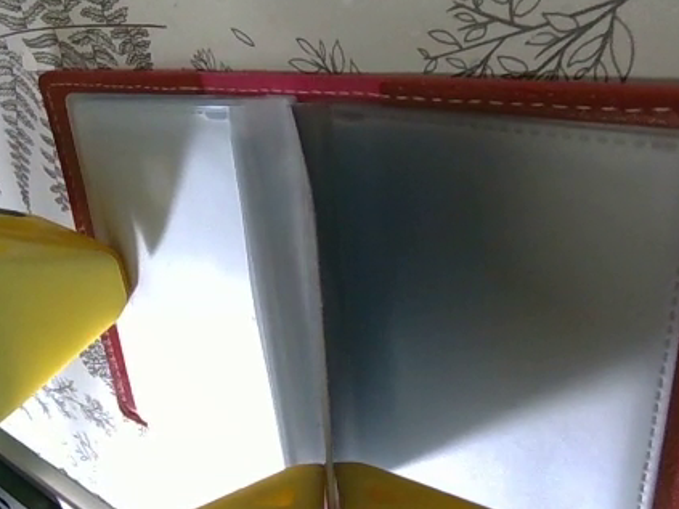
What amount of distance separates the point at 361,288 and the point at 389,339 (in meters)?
0.01

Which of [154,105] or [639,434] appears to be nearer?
[639,434]

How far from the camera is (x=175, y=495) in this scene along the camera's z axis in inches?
8.48

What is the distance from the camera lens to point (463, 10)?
8.8 centimetres

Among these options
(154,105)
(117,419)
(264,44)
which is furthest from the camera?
(117,419)

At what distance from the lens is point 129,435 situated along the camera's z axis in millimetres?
219

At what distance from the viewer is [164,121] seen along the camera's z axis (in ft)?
0.43

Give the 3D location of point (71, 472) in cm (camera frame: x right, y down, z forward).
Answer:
(-12.1, 9.8, 27.7)

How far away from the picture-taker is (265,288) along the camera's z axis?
0.12 metres

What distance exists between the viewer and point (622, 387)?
96 mm

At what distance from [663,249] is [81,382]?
8.01 inches

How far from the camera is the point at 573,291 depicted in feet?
0.31

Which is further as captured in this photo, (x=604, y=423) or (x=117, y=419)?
(x=117, y=419)

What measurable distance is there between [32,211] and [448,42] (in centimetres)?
15.2

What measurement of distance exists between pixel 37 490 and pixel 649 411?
31.8 cm

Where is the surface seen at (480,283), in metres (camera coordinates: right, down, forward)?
(0.023, 0.005, 0.103)

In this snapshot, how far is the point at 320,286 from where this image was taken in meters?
0.12

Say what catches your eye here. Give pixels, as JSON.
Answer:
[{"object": "clear pocket leaf", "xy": [207, 288]}]
